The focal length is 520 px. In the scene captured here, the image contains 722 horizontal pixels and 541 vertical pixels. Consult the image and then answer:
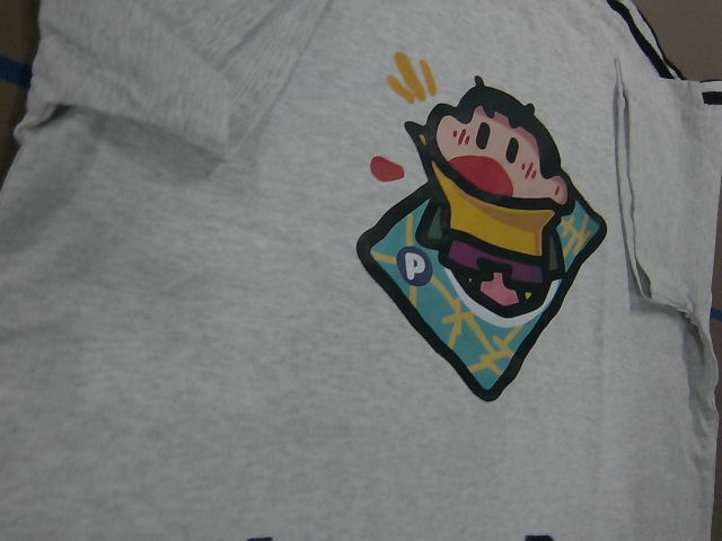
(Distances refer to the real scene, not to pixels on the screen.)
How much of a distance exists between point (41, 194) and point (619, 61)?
0.440 metres

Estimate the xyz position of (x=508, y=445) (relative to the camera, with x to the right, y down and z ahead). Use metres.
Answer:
(0.093, 0.109, 0.332)

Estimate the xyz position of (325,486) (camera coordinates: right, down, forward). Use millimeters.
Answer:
(-18, 108, 266)

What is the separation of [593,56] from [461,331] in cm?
26.7

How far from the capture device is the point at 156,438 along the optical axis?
0.228 meters

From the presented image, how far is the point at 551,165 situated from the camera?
38.3 cm

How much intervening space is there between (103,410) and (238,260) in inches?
3.46

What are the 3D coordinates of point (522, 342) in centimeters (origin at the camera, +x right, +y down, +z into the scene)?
(10.7, 4.6, 34.9)

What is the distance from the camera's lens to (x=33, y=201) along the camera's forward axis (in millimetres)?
213

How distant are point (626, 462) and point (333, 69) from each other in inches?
13.57

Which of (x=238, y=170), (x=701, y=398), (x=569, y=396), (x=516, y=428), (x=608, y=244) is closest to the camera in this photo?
(x=238, y=170)

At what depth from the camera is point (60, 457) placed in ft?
0.687

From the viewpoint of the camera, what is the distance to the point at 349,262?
0.288m

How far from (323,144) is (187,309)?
115 mm

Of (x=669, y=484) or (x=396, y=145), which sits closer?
(x=396, y=145)

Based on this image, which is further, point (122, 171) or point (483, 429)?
point (483, 429)

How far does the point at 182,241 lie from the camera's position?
0.798ft

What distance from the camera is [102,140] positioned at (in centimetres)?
23.0

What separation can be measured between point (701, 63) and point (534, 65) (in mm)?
257

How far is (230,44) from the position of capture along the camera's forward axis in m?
0.266

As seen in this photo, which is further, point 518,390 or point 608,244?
point 608,244

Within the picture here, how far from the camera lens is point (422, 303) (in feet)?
1.017

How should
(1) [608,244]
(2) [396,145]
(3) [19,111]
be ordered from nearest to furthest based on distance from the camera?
(3) [19,111]
(2) [396,145]
(1) [608,244]
